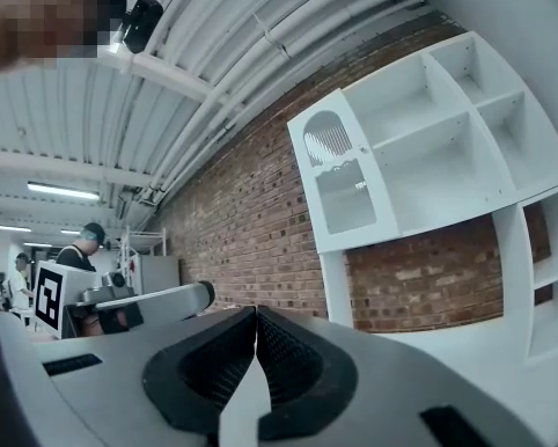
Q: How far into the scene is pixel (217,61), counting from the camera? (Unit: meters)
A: 1.1 m
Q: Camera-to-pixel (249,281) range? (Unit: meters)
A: 1.3 m
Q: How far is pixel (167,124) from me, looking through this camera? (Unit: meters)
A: 1.6 m
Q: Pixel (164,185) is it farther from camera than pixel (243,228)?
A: Yes
